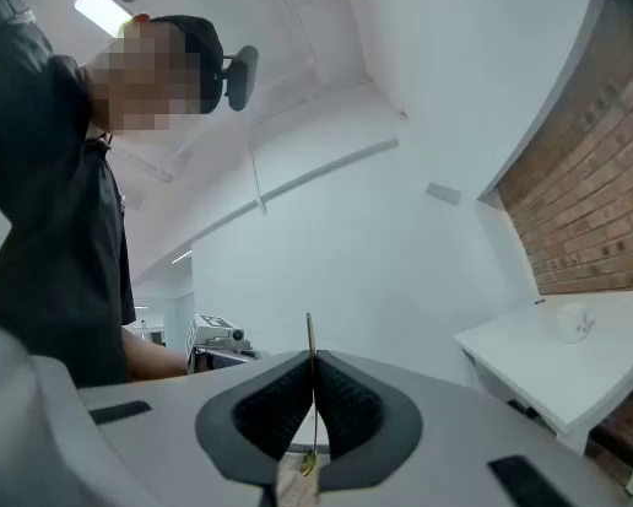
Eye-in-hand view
Query: If I'm looking through this camera, how far away is point (x=323, y=343) in cm? Answer in JSON.
Result: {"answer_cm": 119.9}
Query: Find the distance between point (x=167, y=156) and the camera. Report lengths in cm. Answer in JSON.
Result: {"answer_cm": 225.3}
Query: In this image, which is closer: point (x=425, y=253) or point (x=180, y=316)? Answer in JSON.
Result: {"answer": "point (x=425, y=253)"}
Query: How far back from the lens is point (x=378, y=291) in cm? Answer in JSON.
Result: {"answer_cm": 115.0}
Query: point (x=340, y=228) or point (x=406, y=268) nearer to camera
Answer in JSON.
Result: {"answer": "point (x=406, y=268)"}
